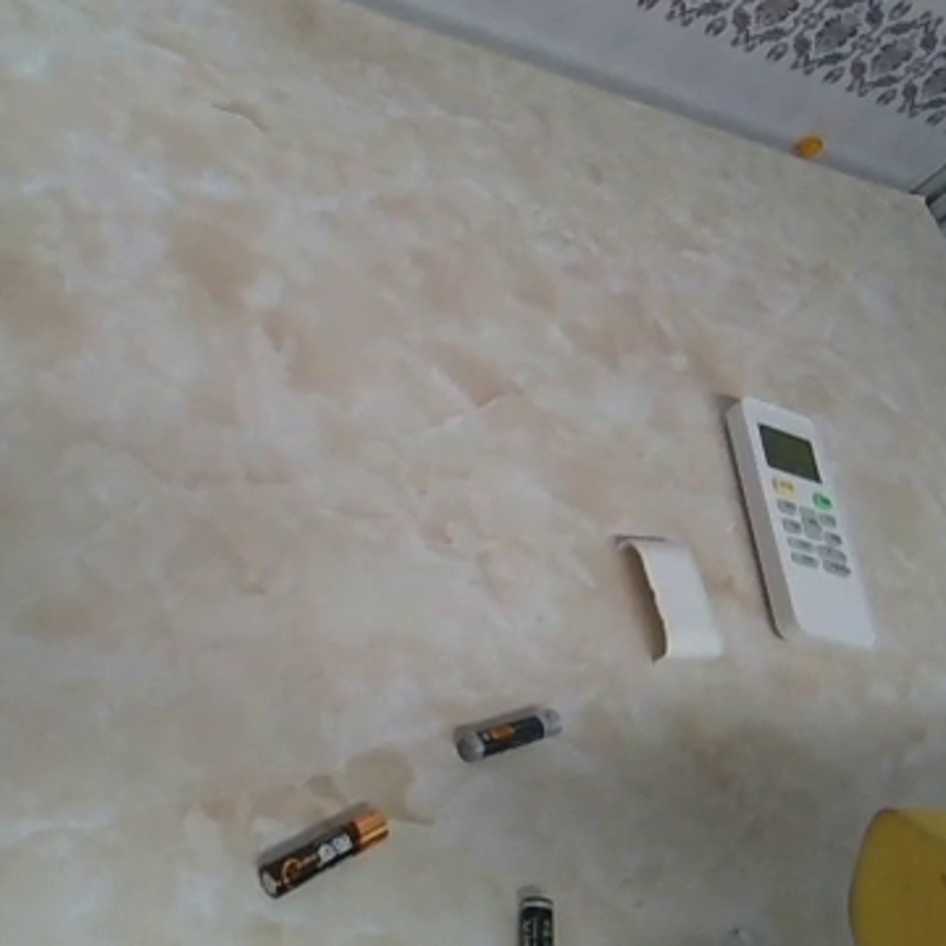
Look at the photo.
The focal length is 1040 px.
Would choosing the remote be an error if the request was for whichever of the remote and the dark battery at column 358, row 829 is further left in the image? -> yes
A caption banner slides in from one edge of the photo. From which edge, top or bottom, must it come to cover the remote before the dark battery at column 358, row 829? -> top
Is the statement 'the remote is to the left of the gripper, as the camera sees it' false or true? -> false
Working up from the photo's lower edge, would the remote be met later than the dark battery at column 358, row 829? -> yes
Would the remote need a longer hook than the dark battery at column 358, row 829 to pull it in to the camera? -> yes
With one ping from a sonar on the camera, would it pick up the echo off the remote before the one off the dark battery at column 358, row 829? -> no
